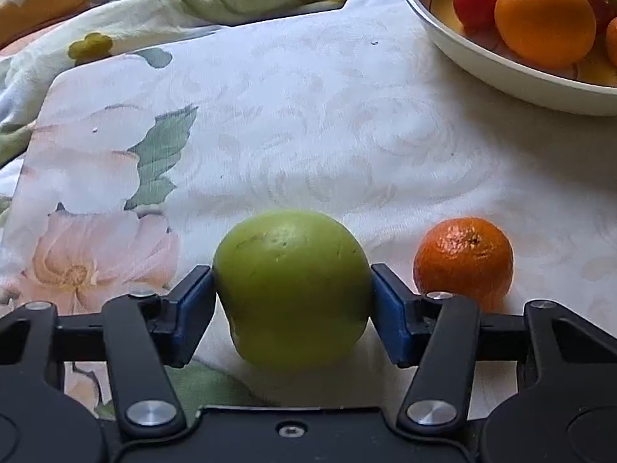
gripper aperture needed for the green apple at (x=292, y=276)? Use inches.
Answer: 1.7 inches
Let me know the depth of the green apple at (x=292, y=276). Use inches.
Answer: 4.8 inches
